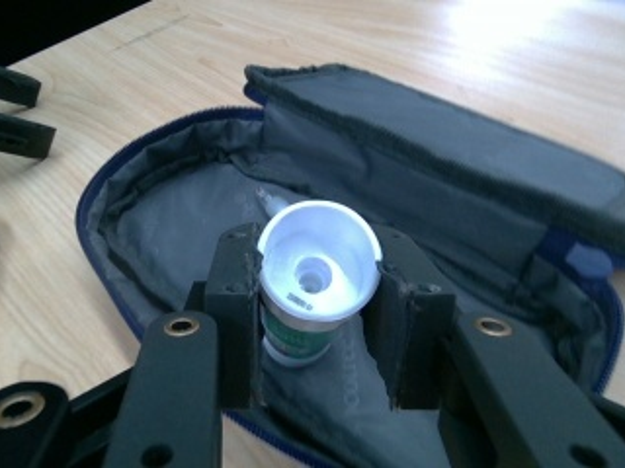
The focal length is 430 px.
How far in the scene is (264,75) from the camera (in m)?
0.235

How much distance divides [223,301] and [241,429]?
0.349 ft

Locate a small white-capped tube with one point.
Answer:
[315, 293]

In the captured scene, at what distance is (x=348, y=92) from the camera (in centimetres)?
24.3

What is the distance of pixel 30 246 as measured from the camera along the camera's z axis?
0.229 m

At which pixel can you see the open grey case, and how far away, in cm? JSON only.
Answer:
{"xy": [450, 195], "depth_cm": 17.5}

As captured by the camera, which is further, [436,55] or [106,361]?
[436,55]

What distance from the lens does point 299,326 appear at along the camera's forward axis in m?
0.093

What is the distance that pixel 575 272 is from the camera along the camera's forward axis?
5.99 inches

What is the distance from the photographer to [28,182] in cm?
26.6

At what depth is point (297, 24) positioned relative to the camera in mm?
378

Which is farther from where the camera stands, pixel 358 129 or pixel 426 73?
pixel 426 73

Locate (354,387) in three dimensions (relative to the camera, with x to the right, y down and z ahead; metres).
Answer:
(0.015, 0.056, 0.156)

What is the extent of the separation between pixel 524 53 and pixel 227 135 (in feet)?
0.735

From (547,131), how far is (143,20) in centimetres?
38.4

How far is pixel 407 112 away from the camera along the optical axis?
0.734ft

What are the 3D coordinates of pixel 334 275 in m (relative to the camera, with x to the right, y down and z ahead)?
(0.005, 0.010, 0.098)

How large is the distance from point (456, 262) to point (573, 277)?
0.045 meters

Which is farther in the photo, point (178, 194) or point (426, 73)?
point (426, 73)
